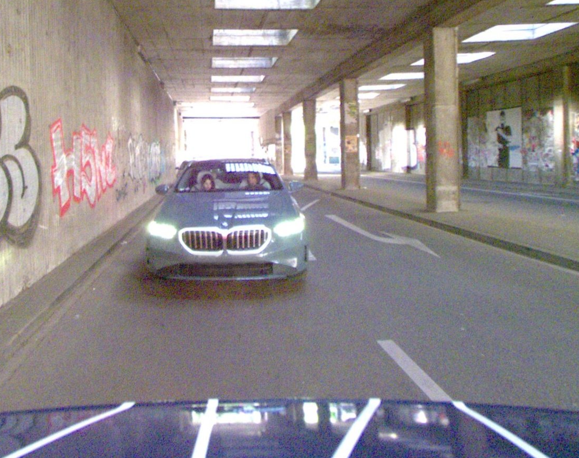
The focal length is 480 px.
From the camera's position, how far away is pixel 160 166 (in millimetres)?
19765

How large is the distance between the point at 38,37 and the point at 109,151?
4.43m

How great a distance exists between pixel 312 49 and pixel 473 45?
511 cm

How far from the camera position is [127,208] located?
38.5 ft

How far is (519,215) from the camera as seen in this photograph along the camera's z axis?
41.6ft

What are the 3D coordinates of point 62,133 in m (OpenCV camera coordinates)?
(-3.28, -1.34, 6.28)

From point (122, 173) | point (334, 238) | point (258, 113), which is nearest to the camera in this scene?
point (334, 238)

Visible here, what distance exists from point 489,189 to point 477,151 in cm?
460

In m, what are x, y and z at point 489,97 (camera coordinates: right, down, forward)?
(9.26, -6.38, 24.05)

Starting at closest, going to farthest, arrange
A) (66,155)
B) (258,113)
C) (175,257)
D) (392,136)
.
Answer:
(175,257), (66,155), (392,136), (258,113)

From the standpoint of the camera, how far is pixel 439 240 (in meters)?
9.21

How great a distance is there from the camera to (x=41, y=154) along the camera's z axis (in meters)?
5.56

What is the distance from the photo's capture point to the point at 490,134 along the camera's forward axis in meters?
24.2

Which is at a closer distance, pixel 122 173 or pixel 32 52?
pixel 32 52

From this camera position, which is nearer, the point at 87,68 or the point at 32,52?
the point at 32,52

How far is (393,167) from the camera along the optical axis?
3639cm

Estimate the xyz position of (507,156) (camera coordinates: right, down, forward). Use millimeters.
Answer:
(9523, -3413, 23196)

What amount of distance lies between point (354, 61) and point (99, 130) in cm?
1015

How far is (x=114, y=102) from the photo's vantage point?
32.9 ft

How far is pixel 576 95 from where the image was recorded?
18.7 meters

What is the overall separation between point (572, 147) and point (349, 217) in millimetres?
11545

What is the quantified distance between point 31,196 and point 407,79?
20.6 meters

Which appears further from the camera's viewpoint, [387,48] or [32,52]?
[387,48]
